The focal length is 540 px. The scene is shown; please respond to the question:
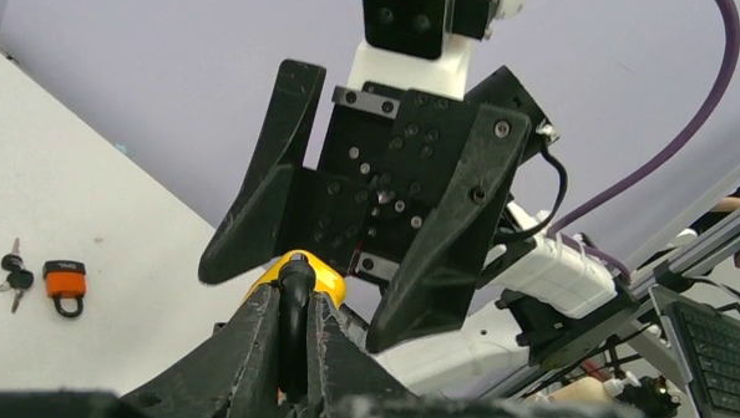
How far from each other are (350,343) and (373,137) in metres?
0.190

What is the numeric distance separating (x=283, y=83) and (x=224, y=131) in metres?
0.620

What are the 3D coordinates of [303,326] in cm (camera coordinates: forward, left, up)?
(12.9, 1.6, -2.9)

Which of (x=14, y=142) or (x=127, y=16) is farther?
(x=127, y=16)

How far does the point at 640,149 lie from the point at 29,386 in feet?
2.611

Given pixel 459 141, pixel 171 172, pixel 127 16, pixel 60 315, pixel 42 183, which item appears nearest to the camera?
pixel 459 141

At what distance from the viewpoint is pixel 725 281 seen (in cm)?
74.0

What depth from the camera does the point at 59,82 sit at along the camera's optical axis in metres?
0.881

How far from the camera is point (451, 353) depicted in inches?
22.76

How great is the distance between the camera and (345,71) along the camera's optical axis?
77.7 centimetres

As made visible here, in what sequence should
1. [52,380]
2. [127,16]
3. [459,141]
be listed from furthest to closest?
[127,16], [52,380], [459,141]

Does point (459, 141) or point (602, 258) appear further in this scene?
point (602, 258)

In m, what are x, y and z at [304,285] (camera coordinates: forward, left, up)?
(0.137, 0.017, -0.020)

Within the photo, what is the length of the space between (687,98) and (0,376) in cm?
86.0

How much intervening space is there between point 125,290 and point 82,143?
0.920 ft

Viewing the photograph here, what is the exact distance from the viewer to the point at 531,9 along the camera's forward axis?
28.50 inches

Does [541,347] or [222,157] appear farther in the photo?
[222,157]

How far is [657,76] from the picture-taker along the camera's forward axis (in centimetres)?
72.7

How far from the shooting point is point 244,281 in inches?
32.19

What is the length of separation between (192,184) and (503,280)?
61.6 cm

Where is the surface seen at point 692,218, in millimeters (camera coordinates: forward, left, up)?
(774, -432, -14)

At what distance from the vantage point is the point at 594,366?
4.013ft

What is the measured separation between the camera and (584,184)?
2.610 feet
